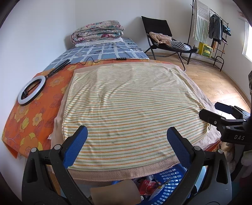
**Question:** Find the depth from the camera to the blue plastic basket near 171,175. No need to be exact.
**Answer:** 26 cm.

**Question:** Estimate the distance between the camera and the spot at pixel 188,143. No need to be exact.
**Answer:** 7 cm.

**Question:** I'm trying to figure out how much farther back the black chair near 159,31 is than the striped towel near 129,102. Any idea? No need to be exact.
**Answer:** 96 cm.

